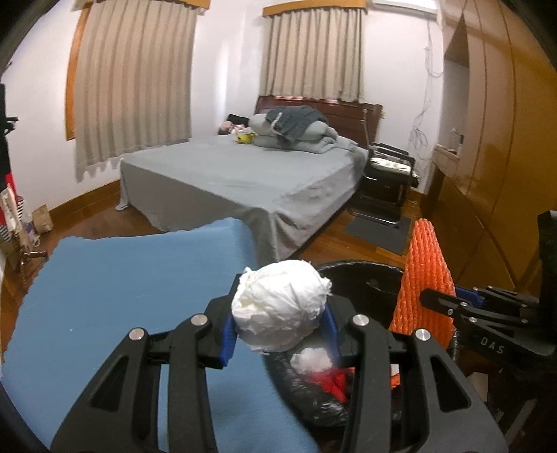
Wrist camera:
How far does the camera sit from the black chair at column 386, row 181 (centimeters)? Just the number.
154.8

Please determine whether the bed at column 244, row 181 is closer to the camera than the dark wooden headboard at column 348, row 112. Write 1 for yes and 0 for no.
1

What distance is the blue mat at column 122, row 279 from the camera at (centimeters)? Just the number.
33.2

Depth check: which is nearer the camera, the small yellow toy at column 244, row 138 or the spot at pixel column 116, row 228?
spot at pixel column 116, row 228

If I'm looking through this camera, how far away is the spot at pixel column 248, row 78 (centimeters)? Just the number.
276.8

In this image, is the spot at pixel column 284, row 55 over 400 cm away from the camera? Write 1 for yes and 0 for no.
0

